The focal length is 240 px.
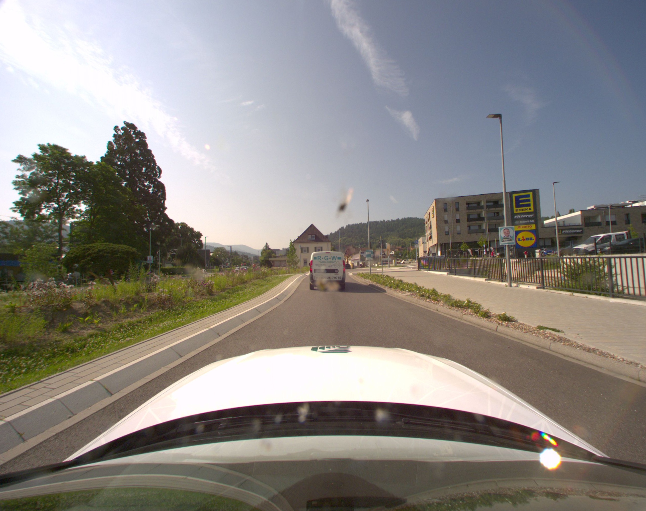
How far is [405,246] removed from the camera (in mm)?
25094

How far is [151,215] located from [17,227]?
54.9 m

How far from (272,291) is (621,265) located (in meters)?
20.2

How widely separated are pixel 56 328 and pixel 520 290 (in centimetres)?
1409

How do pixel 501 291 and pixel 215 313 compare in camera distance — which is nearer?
pixel 215 313

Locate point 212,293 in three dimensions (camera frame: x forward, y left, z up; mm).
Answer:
(10029, 4757, -1595)

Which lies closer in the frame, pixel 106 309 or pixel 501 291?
pixel 106 309

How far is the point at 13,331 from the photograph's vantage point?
436cm

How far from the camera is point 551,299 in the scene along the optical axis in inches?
302

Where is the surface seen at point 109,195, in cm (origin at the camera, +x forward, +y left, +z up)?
(3218, 2907, 762)

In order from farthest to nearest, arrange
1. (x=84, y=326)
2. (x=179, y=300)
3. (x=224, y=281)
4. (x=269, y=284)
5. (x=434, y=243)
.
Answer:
(x=434, y=243), (x=269, y=284), (x=224, y=281), (x=179, y=300), (x=84, y=326)

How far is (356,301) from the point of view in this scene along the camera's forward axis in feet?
26.9

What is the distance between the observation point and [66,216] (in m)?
31.9

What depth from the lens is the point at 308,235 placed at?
7507cm

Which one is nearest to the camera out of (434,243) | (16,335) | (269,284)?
(16,335)

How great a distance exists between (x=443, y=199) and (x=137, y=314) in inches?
2813

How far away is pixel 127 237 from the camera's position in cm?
3228

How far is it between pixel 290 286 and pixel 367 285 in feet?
13.5

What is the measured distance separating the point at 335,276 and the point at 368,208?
1096 cm

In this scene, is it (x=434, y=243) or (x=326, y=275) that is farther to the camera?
(x=434, y=243)

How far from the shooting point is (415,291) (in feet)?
32.6

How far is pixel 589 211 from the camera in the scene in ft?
187

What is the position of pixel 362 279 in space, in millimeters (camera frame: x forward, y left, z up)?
(15579, -2237, -1619)
